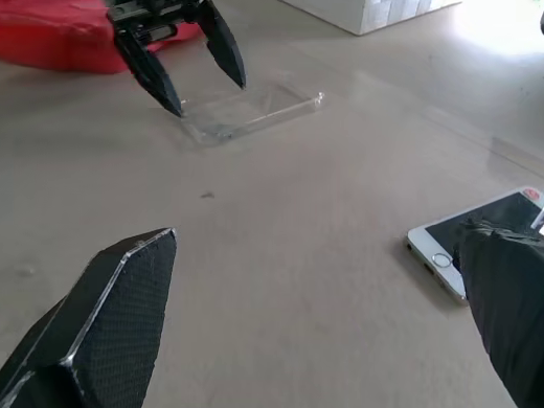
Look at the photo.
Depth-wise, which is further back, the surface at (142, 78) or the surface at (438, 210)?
surface at (142, 78)

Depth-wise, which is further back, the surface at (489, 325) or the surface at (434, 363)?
surface at (434, 363)

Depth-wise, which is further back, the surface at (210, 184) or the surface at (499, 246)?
surface at (210, 184)

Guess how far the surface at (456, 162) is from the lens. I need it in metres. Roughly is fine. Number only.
0.31

